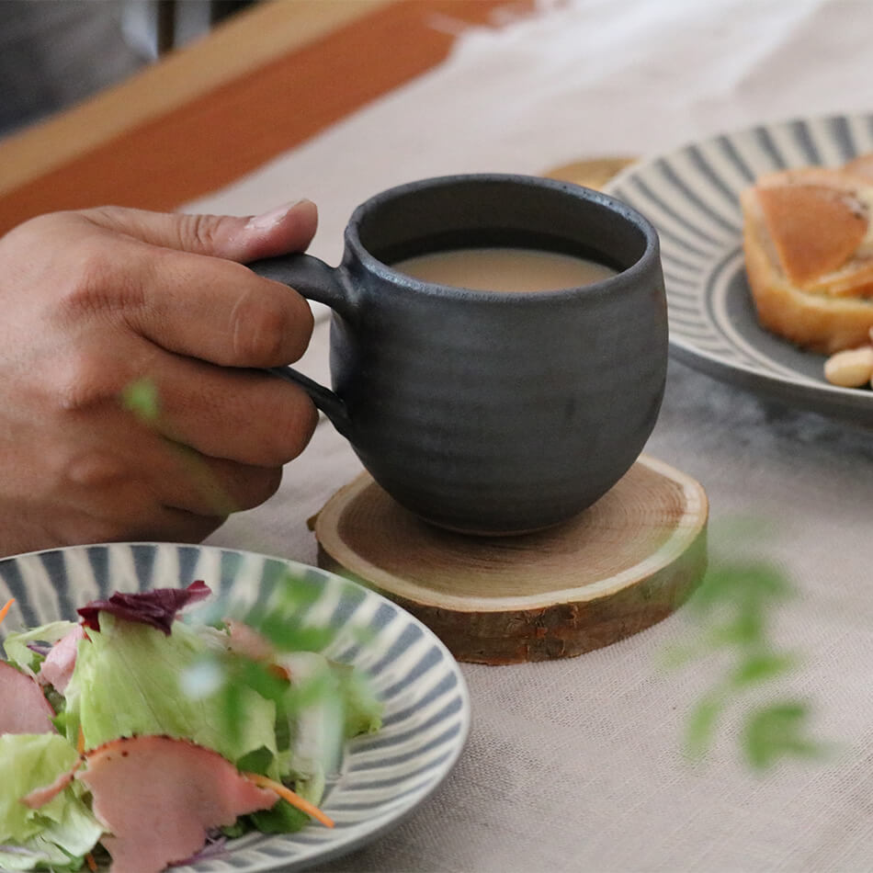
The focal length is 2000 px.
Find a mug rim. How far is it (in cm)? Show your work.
Position in the image: (518, 181)
Edges: (345, 231), (659, 242)
Size in the image = √((659 − 345)² + (242 − 231)²) = 314 px
Actual size ≈ 8.6 cm
Depth = focal length × actual size ÷ size in the image = 2000 × 8.6 ÷ 314 = 54.8 cm
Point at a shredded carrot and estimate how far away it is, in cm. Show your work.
Position in the image: (290, 798)
Edges: (243, 773), (333, 823)
Size in the image = √((333 − 243)² + (823 − 773)²) = 103 px
Actual size ≈ 2.3 cm
Depth = focal length × actual size ÷ size in the image = 2000 × 2.3 ÷ 103 = 44.7 cm
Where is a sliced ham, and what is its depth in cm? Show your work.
Position in the image: (62, 660)
Edges: (50, 684), (78, 625)
Size in the image = √((78 − 50)² + (684 − 625)²) = 65 px
Actual size ≈ 1.6 cm
Depth = focal length × actual size ÷ size in the image = 2000 × 1.6 ÷ 65 = 49.2 cm
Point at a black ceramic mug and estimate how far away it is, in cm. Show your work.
Position in the image: (490, 355)
Edges: (269, 259), (648, 436)
Size in the image = √((648 − 269)² + (436 − 259)²) = 418 px
Actual size ≈ 11.1 cm
Depth = focal length × actual size ÷ size in the image = 2000 × 11.1 ÷ 418 = 53.1 cm
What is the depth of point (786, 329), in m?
0.66
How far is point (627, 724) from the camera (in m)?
0.51
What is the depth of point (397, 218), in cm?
56.7
